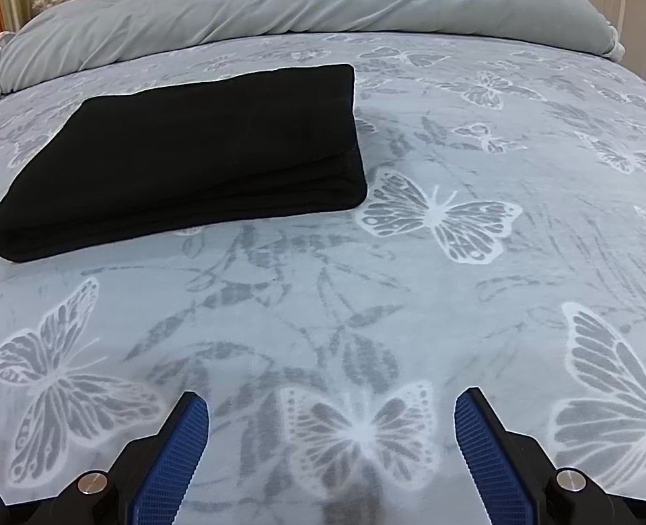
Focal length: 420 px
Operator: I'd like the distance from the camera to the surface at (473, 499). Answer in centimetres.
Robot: 13.2 cm or so.
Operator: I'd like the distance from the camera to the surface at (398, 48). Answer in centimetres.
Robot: 65.7 cm or so.
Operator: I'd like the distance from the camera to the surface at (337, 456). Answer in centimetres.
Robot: 15.3 cm or so.
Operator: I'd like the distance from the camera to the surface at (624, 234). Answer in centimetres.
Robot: 24.5 cm or so.
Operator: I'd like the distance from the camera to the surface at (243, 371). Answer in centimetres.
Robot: 18.6 cm or so.
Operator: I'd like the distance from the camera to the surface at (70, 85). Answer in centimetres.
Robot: 75.1 cm or so.
